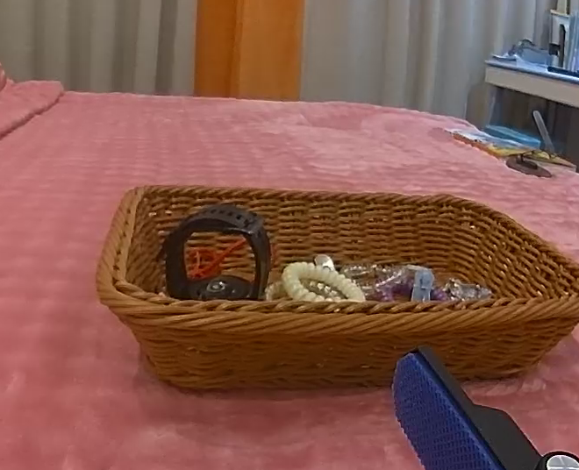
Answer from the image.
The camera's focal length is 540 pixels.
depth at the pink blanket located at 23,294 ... 327 mm
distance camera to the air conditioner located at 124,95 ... no air conditioner in view
